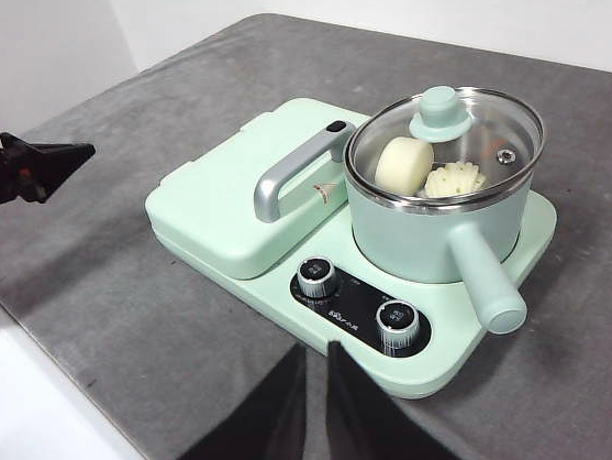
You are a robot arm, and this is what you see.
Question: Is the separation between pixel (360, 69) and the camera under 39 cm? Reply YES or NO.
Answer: NO

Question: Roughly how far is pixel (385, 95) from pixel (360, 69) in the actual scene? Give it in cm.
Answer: About 10.2 cm.

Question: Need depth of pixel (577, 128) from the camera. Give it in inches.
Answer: Roughly 25.1 in from the viewpoint.

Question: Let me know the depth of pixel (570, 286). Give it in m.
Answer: Roughly 0.462 m.

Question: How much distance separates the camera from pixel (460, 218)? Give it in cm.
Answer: Depth: 36.7 cm.

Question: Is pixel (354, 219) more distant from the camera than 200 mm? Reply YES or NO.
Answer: YES

